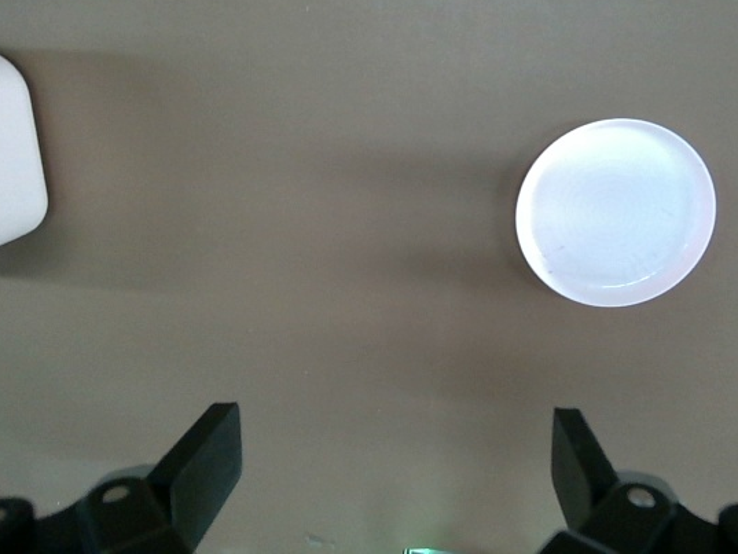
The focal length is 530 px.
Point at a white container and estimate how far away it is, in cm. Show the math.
Pixel: (14, 157)
Endpoints: (20, 74), (20, 237)
Apparent span = 237 - 74 = 163 px
Actual span ≈ 16.6 cm
Depth = focal length × actual span / apparent span = 530 × 16.6 / 163 = 54.0 cm
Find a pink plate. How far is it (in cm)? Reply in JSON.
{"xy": [615, 211], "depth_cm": 51.2}
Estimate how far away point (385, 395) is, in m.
0.61
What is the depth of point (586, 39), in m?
0.48
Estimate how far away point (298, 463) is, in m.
0.65
